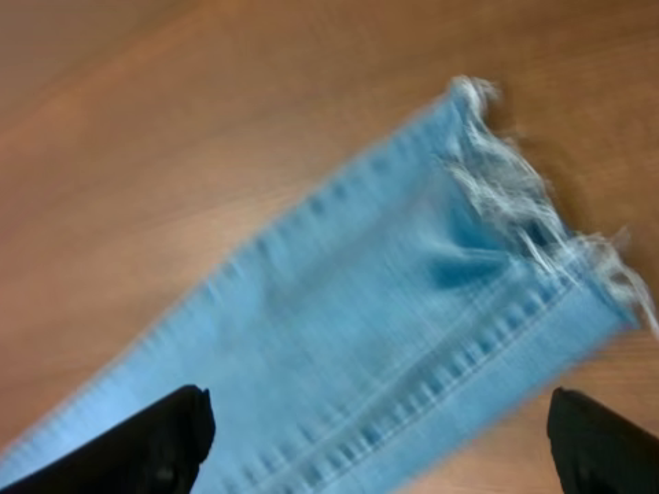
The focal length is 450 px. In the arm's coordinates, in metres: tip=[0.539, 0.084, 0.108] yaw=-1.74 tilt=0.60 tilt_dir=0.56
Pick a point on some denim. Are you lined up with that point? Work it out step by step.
Denim: at (413, 301)
Going straight down, the gripper lands at: (489, 325)
Gap right in the image ≈ -0.037 m
Gap up in the image ≈ 0.010 m
Image right, in the arm's axes = (cos(yaw), sin(yaw)) = (cos(-1.74), sin(-1.74)) = (-0.168, -0.986)
Image up, in the arm's axes = (-sin(yaw), cos(yaw)) = (0.986, -0.168)
Move = gap right * image right + gap up * image up = -0.037 * (-0.168, -0.986) + 0.010 * (0.986, -0.168) = (0.016, 0.035) m
Target = tip + move = (0.539, 0.084) + (0.016, 0.035) = (0.555, 0.119) m
Distance to move = sqrt(0.016^2 + 0.035^2) = 0.038 m
Lined up (within 0.02 m)? 0.038 >= 0.02, so no
